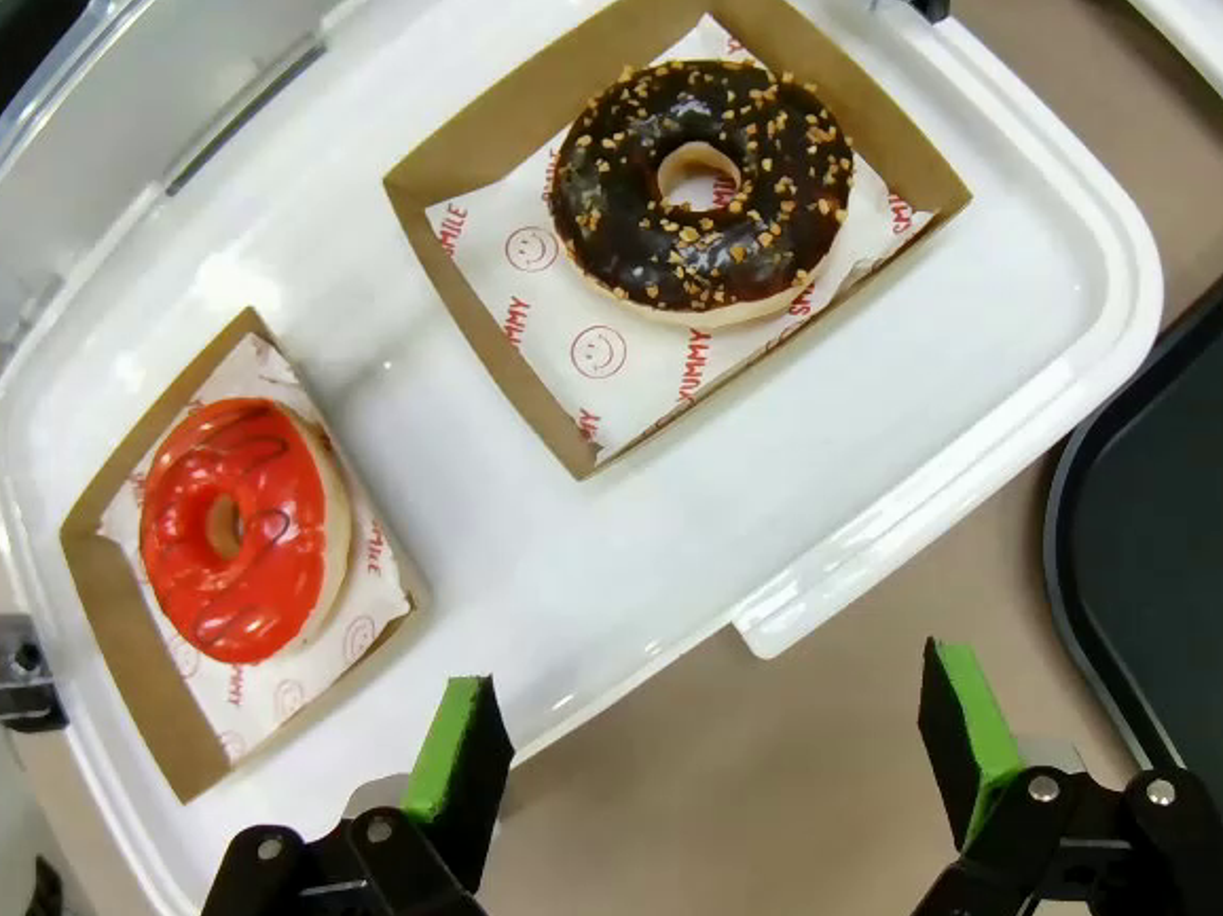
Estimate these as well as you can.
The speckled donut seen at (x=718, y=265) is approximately 3.5 inches in width.
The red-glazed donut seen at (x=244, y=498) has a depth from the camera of 9.4 inches.
